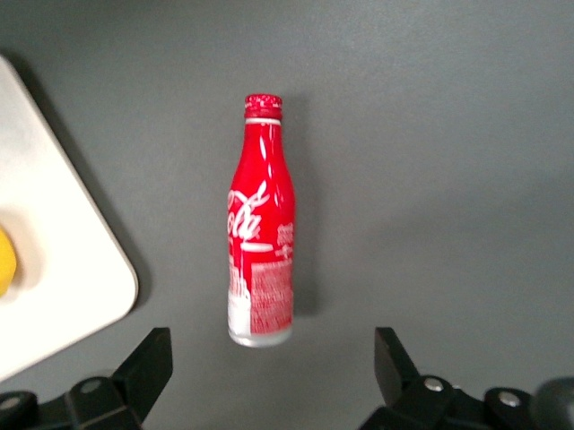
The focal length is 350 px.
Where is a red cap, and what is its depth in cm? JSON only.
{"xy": [264, 104], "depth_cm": 24.6}
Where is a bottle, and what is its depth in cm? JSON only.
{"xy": [260, 251], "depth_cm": 24.7}
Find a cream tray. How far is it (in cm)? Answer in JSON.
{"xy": [63, 269], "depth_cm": 32.3}
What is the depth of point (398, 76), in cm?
26.8
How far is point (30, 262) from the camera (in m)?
0.327
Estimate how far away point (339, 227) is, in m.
0.289
